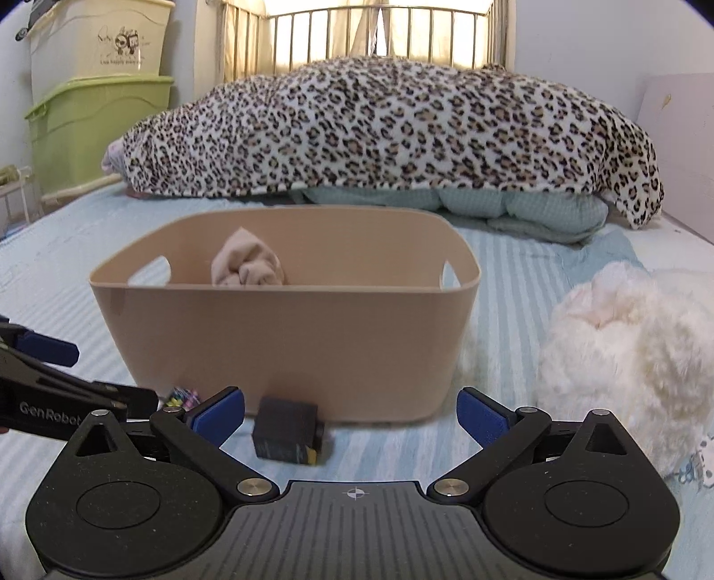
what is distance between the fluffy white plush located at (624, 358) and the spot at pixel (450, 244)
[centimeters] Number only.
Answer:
17.6
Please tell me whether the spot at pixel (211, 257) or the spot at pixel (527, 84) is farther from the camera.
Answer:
spot at pixel (527, 84)
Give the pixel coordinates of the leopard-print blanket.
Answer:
(392, 130)
